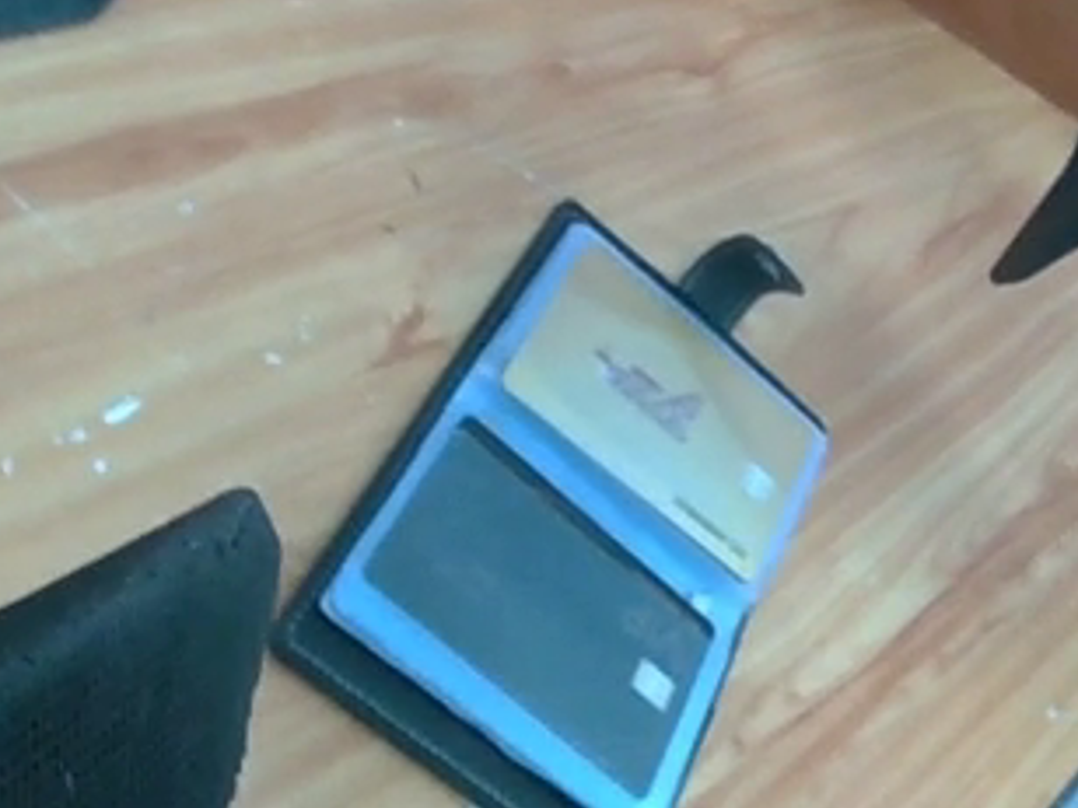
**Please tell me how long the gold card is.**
8.5 cm.

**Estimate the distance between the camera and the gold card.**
39.0 cm.

